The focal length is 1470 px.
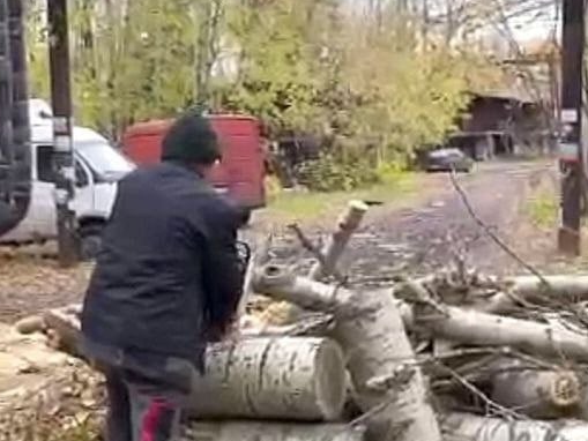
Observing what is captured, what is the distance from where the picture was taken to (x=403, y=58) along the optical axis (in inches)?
1993

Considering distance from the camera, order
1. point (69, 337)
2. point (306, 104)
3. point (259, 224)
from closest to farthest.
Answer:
1. point (69, 337)
2. point (259, 224)
3. point (306, 104)

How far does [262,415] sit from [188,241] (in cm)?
99

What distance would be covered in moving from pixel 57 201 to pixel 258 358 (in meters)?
14.9

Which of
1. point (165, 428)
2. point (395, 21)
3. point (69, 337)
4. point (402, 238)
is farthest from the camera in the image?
point (395, 21)

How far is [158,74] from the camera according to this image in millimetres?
40049

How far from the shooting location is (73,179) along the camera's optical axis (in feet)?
68.1

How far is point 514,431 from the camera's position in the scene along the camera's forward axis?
5.83 metres

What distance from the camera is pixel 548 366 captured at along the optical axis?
6114mm

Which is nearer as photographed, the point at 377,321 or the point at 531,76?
the point at 377,321

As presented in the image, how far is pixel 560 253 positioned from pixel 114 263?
1293 cm

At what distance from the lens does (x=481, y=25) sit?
105 feet

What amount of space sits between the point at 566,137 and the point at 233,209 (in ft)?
42.7

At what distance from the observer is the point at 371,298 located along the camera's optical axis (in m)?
6.04

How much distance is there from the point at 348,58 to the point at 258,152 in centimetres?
1604

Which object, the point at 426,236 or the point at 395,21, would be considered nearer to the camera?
the point at 426,236

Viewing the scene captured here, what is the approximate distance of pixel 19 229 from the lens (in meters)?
22.1

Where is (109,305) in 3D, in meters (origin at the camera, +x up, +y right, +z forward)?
(-0.32, -0.70, 5.61)

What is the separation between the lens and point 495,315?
6.53 metres

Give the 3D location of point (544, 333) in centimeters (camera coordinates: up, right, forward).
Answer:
(-47, 106, 616)

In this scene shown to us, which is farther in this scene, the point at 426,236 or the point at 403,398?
the point at 426,236

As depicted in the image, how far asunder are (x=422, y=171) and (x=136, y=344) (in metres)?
50.0

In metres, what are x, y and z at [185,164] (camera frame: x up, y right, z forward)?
(0.22, -0.42, 5.70)
